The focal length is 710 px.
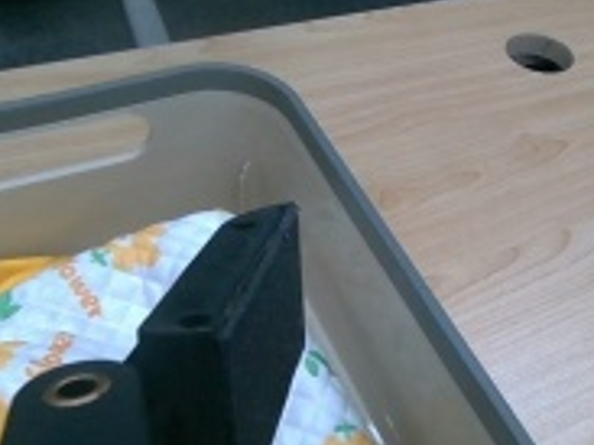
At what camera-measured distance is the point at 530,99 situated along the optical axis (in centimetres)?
44.0

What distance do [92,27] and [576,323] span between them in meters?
1.483

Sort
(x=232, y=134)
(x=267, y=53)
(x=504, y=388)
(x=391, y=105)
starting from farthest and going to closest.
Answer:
(x=267, y=53), (x=391, y=105), (x=232, y=134), (x=504, y=388)

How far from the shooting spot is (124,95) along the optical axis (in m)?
0.295

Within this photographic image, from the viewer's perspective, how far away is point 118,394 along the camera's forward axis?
0.222 ft

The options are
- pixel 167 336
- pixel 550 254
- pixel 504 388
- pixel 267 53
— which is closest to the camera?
pixel 167 336

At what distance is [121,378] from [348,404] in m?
0.199

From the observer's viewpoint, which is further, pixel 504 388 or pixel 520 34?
pixel 520 34

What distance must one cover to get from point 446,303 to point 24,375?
0.588 feet

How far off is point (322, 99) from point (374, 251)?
20.7 cm

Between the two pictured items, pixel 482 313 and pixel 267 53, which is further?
pixel 267 53

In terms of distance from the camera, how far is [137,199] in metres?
0.329

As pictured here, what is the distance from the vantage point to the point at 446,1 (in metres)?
0.519

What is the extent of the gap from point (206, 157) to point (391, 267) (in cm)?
12.2

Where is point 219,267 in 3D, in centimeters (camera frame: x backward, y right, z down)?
(-8.3, -0.8, 0.5)

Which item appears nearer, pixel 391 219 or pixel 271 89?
pixel 271 89

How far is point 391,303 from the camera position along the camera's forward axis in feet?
0.799

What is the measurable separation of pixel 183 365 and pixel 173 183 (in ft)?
0.863

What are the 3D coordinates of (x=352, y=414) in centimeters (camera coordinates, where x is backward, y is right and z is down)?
(-25.6, 2.1, 6.9)

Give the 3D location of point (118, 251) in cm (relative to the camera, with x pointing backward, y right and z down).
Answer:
(-28.9, -6.7, 1.1)

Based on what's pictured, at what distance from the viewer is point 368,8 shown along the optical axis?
1.711 m

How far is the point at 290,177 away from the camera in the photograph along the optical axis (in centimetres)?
30.7

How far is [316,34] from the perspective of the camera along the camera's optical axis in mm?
482
